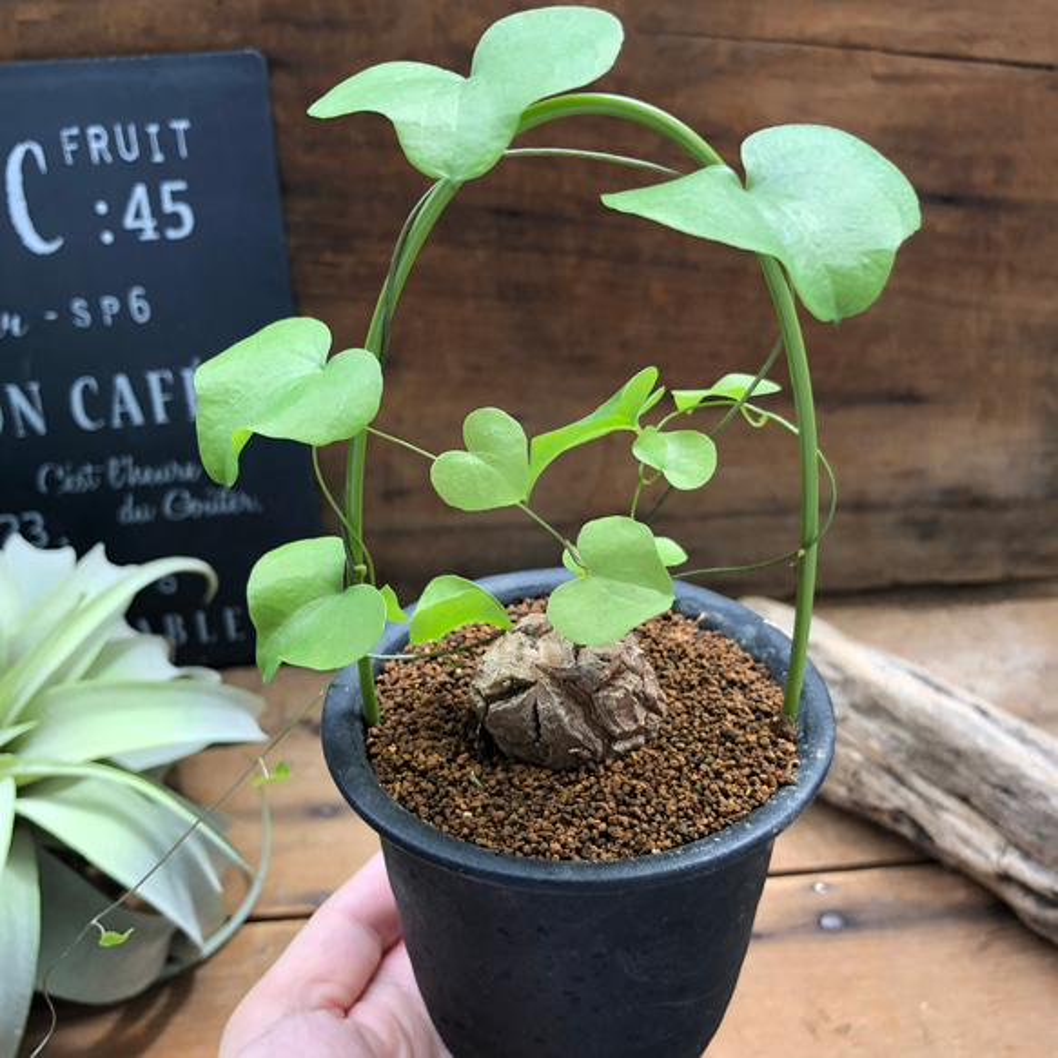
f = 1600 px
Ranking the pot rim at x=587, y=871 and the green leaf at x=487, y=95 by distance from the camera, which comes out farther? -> the pot rim
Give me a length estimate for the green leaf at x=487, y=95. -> 56 mm
